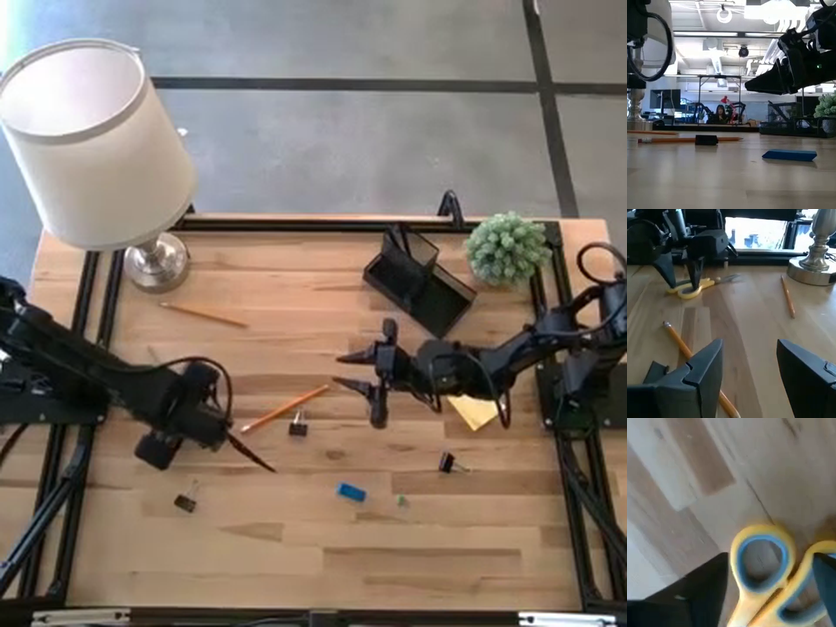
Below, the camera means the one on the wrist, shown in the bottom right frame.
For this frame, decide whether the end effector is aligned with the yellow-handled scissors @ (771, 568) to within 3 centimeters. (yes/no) Yes
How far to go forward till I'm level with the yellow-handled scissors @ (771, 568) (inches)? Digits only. 0.5
